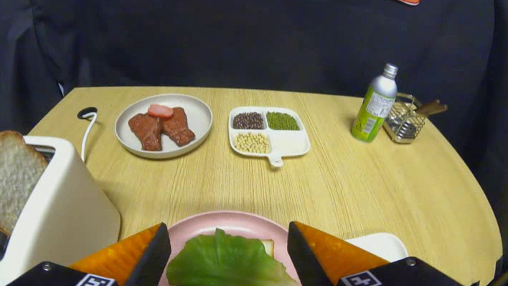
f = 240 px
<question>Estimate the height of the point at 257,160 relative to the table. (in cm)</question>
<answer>0.0</answer>
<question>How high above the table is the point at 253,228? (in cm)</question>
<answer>2.2</answer>
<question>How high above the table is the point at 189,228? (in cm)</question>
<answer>2.8</answer>
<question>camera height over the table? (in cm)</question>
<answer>31.4</answer>
